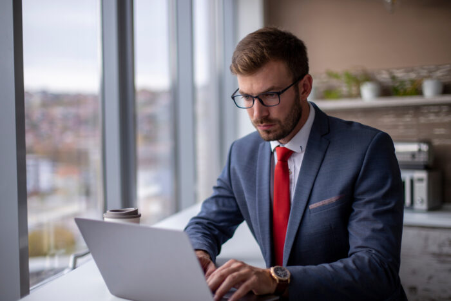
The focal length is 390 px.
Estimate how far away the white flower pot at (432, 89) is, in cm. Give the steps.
Endpoints: (421, 87), (443, 87)
Physical span ≈ 16.5 cm
Apparent span = 443 - 421 = 22 px
Depth = focal length × physical span / apparent span = 390 × 16.5 / 22 = 292.5 cm
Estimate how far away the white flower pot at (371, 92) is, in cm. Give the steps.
Endpoints: (360, 91), (381, 91)
Physical span ≈ 17.4 cm
Apparent span = 381 - 360 = 21 px
Depth = focal length × physical span / apparent span = 390 × 17.4 / 21 = 323.1 cm
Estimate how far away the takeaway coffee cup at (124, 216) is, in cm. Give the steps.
Endpoints: (103, 213), (141, 217)
Physical span ≈ 11.8 cm
Apparent span = √((141 - 103)² + (217 - 213)²) = 38 px
Depth = focal length × physical span / apparent span = 390 × 11.8 / 38 = 121.1 cm
